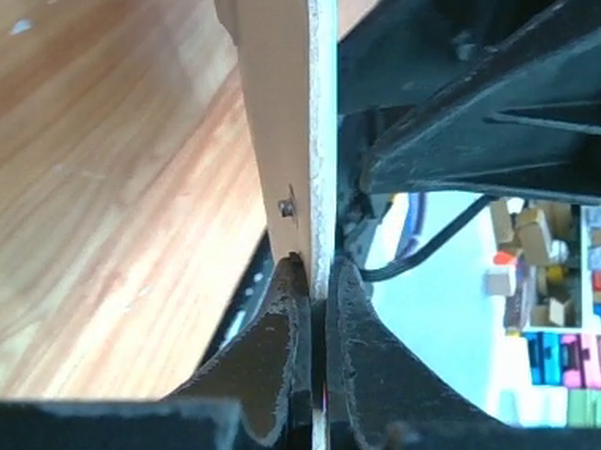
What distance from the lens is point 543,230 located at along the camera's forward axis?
4.69 meters

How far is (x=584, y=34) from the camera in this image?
6.38 inches

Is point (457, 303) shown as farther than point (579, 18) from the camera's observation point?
Yes

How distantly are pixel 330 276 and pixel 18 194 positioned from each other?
0.339ft

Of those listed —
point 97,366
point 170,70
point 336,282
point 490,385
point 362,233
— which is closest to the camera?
point 336,282

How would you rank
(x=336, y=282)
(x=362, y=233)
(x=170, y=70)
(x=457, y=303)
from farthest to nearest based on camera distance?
(x=457, y=303) > (x=362, y=233) > (x=170, y=70) > (x=336, y=282)

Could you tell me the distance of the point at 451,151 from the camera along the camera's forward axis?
17.9 cm

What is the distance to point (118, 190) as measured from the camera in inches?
8.88

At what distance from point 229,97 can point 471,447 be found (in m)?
0.27

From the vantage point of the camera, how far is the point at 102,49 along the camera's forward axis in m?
0.22

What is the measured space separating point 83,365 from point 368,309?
0.13 meters

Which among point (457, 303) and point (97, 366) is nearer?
point (97, 366)

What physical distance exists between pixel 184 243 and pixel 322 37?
157mm

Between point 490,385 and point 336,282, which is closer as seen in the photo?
point 336,282

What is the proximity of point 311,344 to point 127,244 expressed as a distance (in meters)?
0.14

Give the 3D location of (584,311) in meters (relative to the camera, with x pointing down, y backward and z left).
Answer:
(0.546, -4.277, -1.796)

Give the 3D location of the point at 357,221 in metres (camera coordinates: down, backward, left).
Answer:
(-0.003, -0.403, -0.034)

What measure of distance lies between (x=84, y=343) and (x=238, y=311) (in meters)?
0.09

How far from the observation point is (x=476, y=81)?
0.553 feet

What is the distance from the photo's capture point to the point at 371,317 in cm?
10.9

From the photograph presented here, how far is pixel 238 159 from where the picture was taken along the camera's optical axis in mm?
298

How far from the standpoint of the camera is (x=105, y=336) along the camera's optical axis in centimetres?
21.9

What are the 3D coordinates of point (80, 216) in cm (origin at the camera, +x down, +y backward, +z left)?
(-0.3, -21.0, 6.6)
